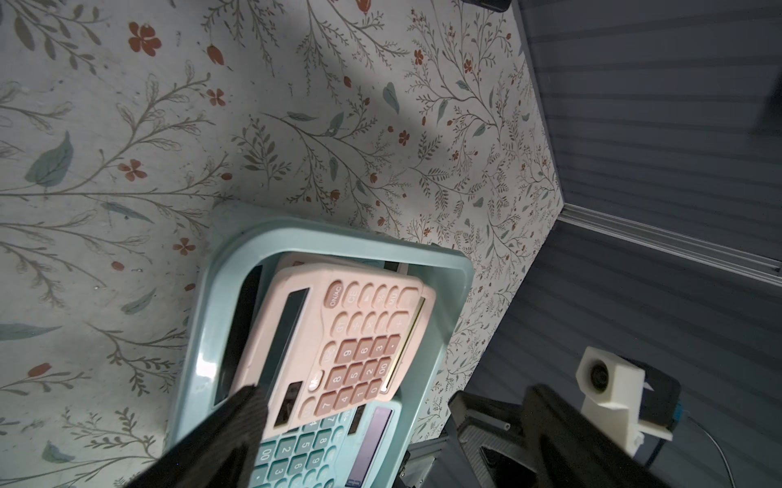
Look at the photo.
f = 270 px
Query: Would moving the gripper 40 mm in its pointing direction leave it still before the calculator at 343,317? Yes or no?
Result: Yes
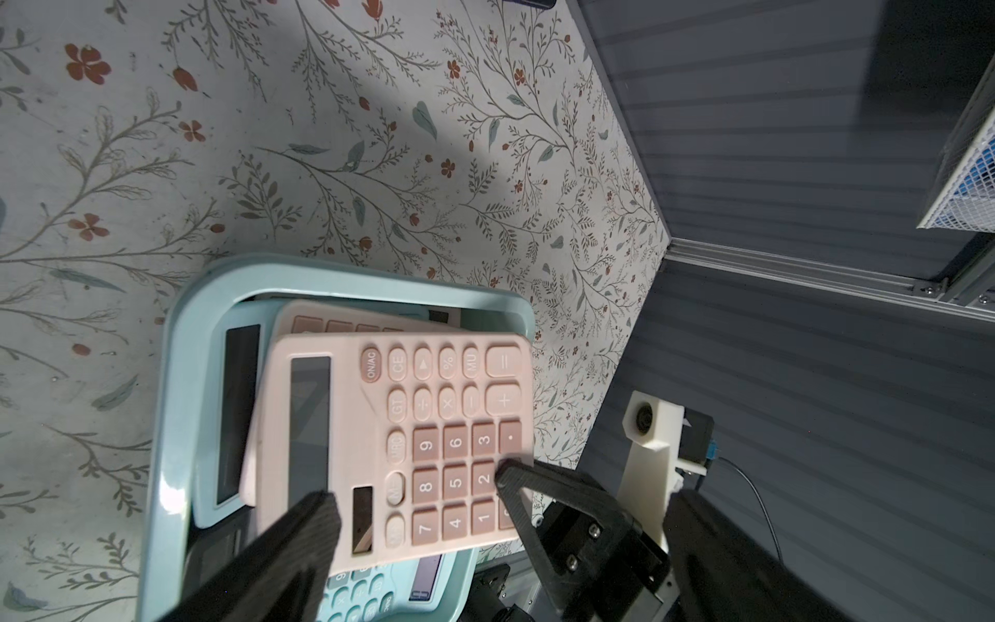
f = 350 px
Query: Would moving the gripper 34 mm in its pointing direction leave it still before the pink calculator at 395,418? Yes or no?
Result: Yes
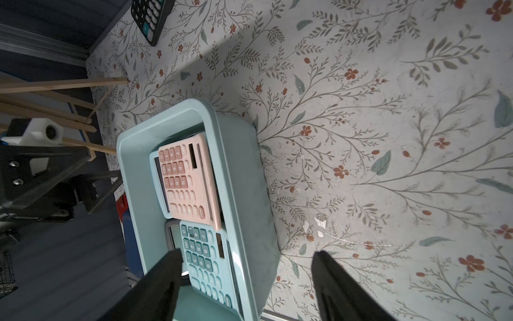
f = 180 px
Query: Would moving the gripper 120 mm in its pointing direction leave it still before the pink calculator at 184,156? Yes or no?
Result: Yes
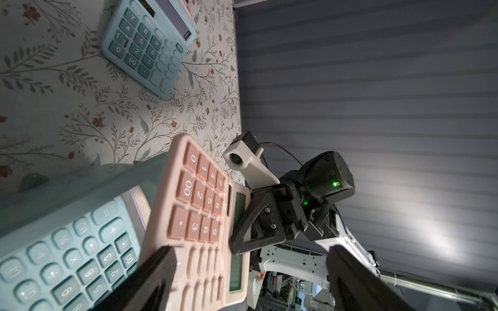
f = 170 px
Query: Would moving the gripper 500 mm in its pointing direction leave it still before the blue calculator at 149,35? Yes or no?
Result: No
